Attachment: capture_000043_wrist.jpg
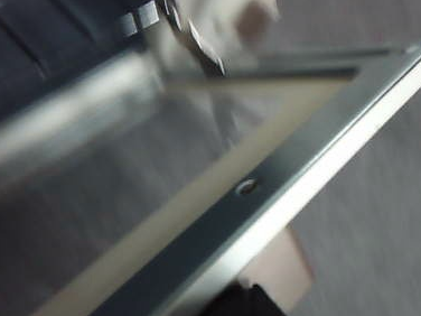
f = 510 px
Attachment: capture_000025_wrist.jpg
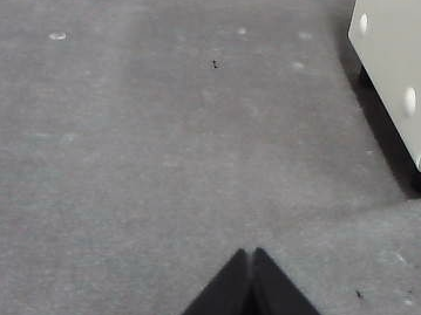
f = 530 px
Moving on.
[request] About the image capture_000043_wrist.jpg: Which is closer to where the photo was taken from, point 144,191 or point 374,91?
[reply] Point 374,91 is closer.
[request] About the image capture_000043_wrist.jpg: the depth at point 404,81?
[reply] Approximately 5.3 inches.
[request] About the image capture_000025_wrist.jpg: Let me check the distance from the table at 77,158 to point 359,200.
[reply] roughly 7.0 inches
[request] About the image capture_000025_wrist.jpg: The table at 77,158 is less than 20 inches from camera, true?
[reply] Yes.
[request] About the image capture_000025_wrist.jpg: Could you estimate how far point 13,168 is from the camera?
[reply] 13.0 inches from the camera.
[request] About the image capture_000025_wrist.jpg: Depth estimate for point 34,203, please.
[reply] Around 12.1 inches.
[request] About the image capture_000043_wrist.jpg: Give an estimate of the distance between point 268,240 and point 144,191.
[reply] About 7.6 inches, straight-line.
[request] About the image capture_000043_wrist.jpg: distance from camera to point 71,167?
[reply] 11.3 inches.
